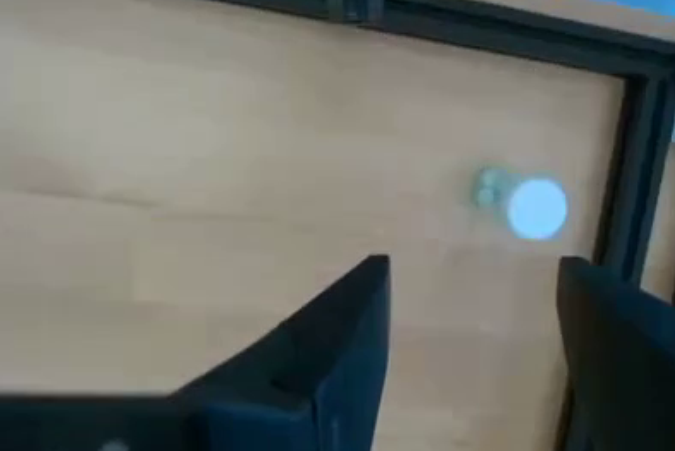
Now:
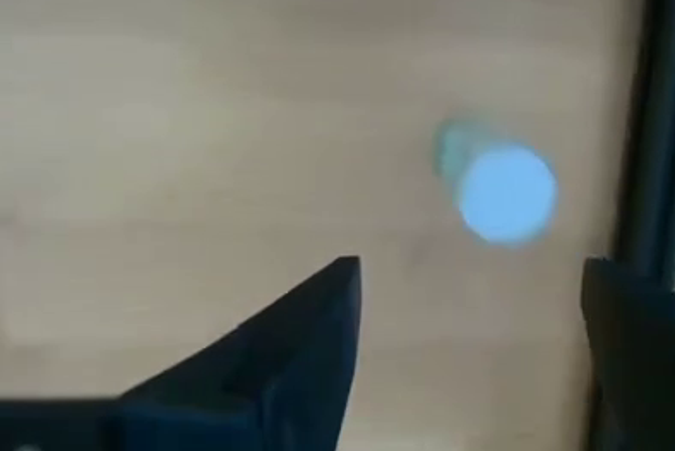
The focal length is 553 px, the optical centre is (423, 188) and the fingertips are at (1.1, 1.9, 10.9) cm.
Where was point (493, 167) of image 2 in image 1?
[514, 202]
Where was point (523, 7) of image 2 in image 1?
[545, 95]
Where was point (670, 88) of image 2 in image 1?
[638, 157]
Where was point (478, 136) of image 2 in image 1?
[505, 178]
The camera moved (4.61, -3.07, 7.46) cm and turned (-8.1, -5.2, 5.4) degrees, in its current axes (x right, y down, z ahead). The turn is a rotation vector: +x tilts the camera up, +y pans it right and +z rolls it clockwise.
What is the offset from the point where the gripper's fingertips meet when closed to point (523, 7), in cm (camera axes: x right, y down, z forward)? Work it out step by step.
Match in image 1: (545, 95)
Lens distortion: small
Without the rotation = (545, 95) rotated by (8.1, 5.2, -5.4) degrees = (591, -6)
Shift in x = 591 - 523 = 68 px
Pixels from centre = 591 - 423 = 168 px
Depth = (focal length * move right - pixels from centre * move ahead) / shift = (553 * 4.61 - 168 * 7.46) / 68 = (2549.33 - 1253.28) / 68 = 1296.05 / 68 = 19.1 cm
Right of the camera = (x - centre x) * depth / focal length = (523 - 423) * 19.1 / 553 = 3.5 cm
Down from the camera = (y - centre y) * depth / focal length = (7 - 188) * 19.1 / 553 = -6.3 cm
Offset = (right, down, depth) - fingertips = (3.5, -6.3, 19.1) - (1.1, 1.9, 10.9) = (2.4, -8.2, 8.2) cm
Would the fingertips close on that exact spot? no
